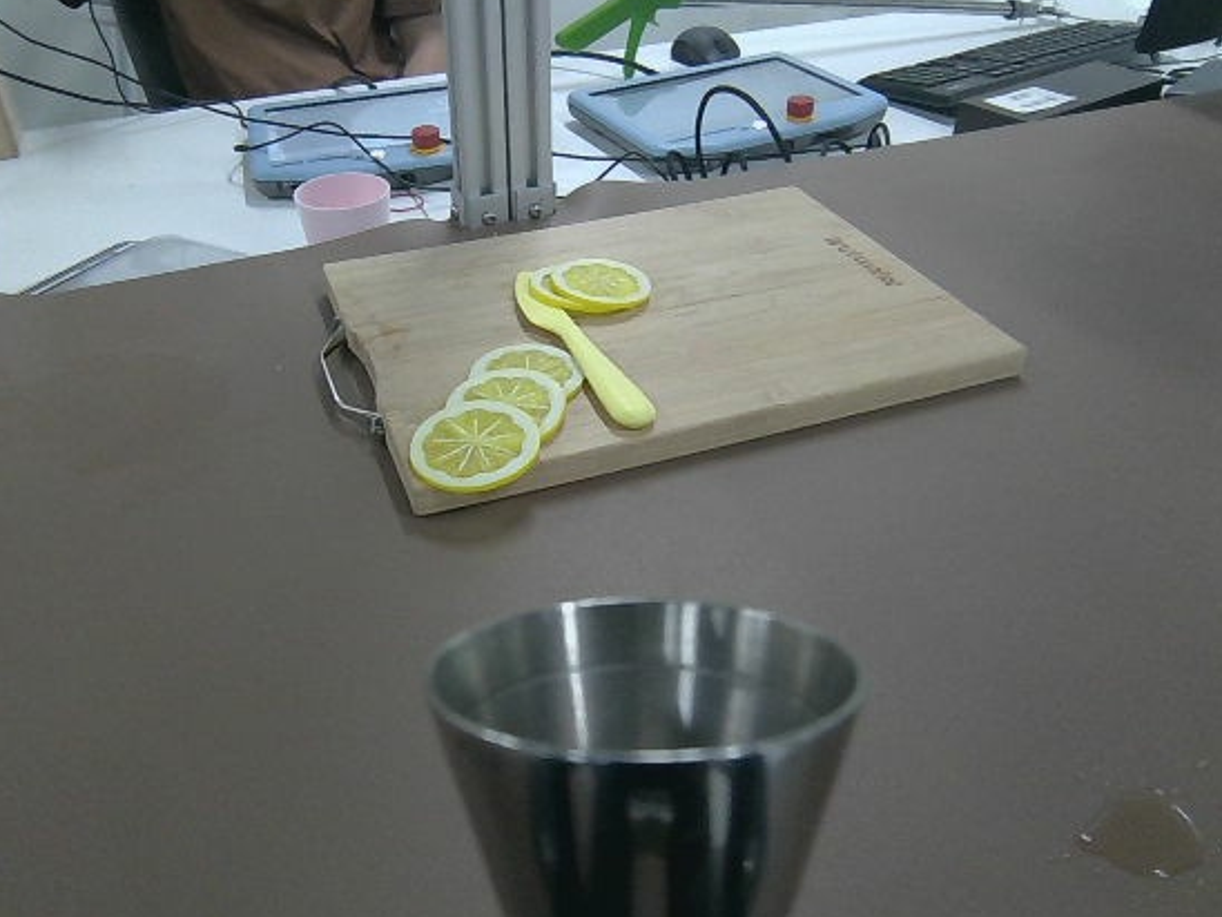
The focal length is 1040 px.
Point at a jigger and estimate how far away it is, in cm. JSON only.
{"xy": [699, 786], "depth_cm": 10.2}
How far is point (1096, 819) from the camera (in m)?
0.337
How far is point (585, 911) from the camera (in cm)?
11.0
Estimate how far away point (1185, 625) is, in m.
0.405
